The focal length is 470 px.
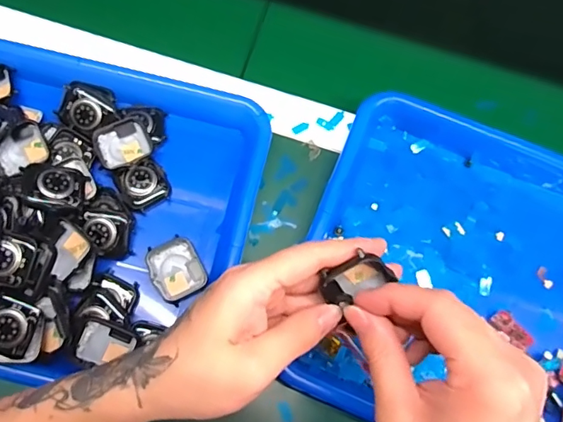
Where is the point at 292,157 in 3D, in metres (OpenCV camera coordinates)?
(0.008, -0.045, 0.403)

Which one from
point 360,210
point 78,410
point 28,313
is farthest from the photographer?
point 360,210

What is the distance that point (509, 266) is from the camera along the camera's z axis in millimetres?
395

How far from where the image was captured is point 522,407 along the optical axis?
0.671ft

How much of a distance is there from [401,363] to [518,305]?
190 mm

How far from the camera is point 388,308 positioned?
0.786 feet

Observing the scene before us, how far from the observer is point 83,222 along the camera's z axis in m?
0.339

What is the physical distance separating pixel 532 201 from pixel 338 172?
0.170 metres

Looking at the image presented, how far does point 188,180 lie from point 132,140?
0.055m

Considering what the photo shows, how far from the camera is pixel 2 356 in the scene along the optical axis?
0.966 ft

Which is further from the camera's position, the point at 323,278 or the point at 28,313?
the point at 28,313

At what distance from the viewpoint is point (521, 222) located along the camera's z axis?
1.338 feet

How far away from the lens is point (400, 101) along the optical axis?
1.320 feet

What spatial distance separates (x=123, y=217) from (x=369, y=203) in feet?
0.639

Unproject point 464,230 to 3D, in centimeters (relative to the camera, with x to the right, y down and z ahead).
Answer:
(14.6, 1.7, 39.7)

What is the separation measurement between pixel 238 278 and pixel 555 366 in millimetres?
270

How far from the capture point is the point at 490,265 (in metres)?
0.392

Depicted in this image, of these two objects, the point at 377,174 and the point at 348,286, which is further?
the point at 377,174

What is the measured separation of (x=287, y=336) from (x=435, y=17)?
1001mm

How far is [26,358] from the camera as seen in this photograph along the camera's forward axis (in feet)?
0.969

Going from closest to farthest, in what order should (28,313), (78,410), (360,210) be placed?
(78,410), (28,313), (360,210)

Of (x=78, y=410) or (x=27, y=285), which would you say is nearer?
(x=78, y=410)

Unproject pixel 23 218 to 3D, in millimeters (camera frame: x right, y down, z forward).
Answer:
(-184, 5, 318)
